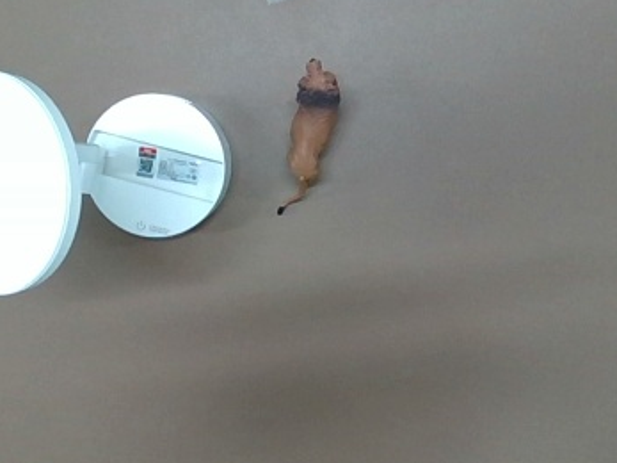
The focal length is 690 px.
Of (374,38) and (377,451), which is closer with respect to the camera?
(374,38)

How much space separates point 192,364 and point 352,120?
0.257m

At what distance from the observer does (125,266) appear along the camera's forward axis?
603mm

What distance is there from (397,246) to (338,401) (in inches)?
5.85

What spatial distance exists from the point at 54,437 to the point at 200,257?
0.221 meters

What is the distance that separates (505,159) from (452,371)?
0.619 ft

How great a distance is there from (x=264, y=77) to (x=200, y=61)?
0.055 metres

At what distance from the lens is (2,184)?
35.0 cm

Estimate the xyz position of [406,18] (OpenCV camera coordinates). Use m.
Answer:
(0.080, -0.174, 0.565)

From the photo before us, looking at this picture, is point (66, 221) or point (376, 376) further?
point (376, 376)

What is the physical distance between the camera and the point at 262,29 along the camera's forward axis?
1.866 feet

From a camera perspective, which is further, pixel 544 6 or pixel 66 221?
pixel 544 6

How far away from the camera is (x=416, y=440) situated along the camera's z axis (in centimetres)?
62.0

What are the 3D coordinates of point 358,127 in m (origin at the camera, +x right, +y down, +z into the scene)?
(0.041, -0.087, 0.579)

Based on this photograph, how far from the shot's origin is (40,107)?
335 mm

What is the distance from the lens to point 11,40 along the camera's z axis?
575mm

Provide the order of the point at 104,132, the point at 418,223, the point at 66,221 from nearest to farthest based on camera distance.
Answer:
the point at 66,221 → the point at 104,132 → the point at 418,223

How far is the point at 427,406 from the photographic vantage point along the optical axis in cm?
61.5

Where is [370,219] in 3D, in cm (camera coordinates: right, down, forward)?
(5.3, -1.0, 59.1)

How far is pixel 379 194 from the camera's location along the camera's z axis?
587 millimetres

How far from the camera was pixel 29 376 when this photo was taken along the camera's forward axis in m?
0.622

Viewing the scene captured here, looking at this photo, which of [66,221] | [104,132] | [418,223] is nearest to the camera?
[66,221]

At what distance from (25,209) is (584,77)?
1.463 ft
